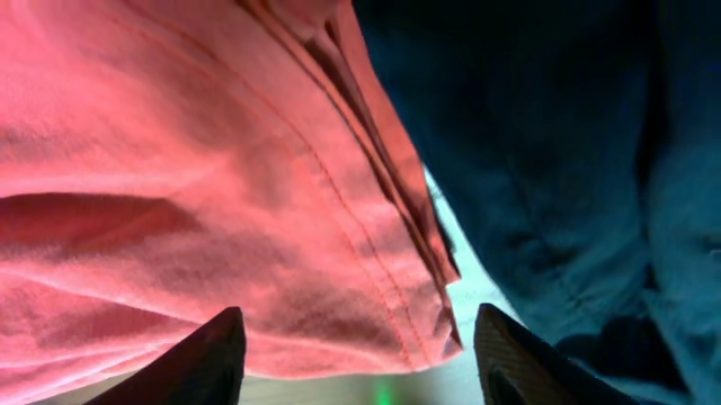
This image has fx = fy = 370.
The lateral correction needed for the red cloth @ (214, 190) is to the left.
To be level with the red cloth @ (214, 190), the gripper must still advance 3 centimeters.
Aiming the end effector at the red cloth @ (214, 190) requires, in the camera image, a move up.
